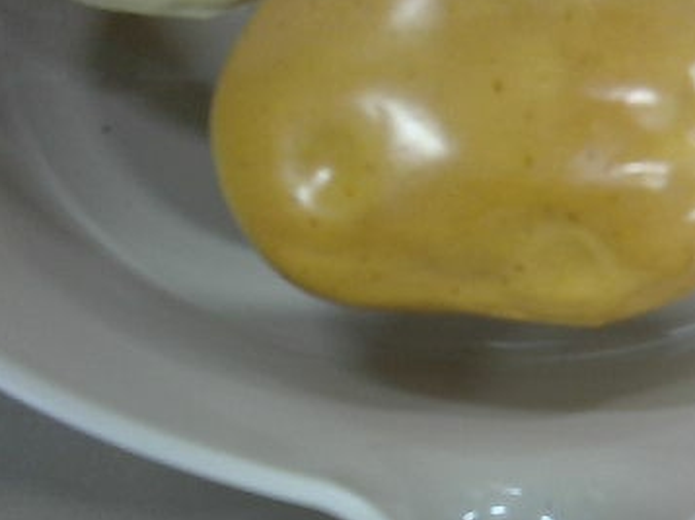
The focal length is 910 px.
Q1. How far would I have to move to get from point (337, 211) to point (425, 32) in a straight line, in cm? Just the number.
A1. 2.5

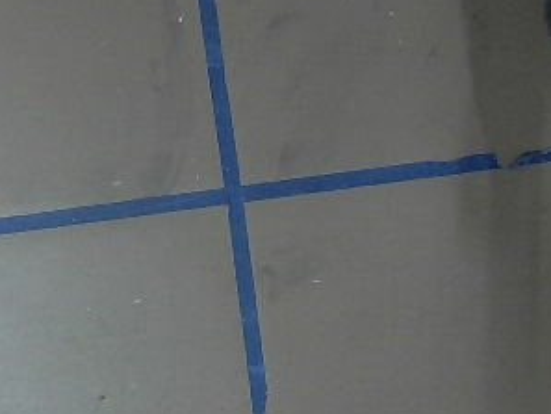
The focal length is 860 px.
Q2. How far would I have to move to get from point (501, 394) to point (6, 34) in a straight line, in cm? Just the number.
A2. 35.8

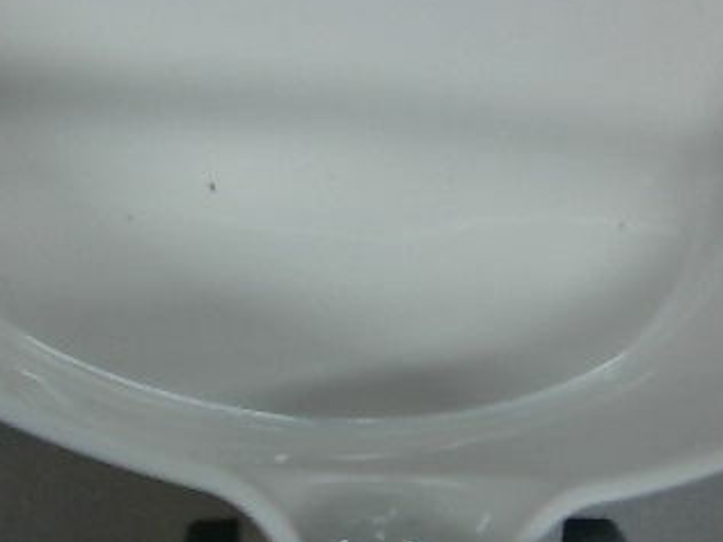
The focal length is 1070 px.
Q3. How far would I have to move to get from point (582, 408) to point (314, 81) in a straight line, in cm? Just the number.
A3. 8.5

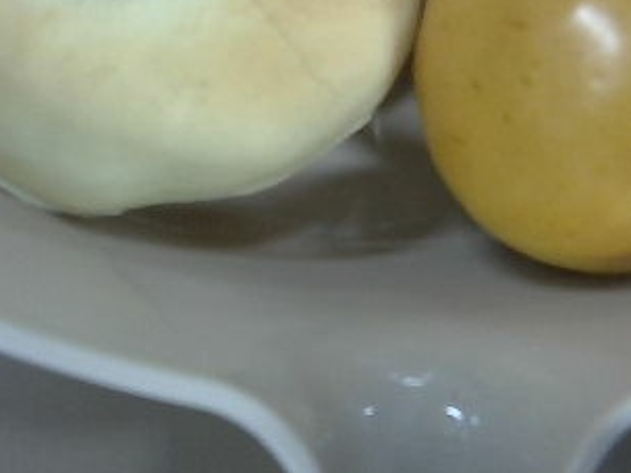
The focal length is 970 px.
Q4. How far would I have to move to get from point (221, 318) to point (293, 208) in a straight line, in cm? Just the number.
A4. 4.3

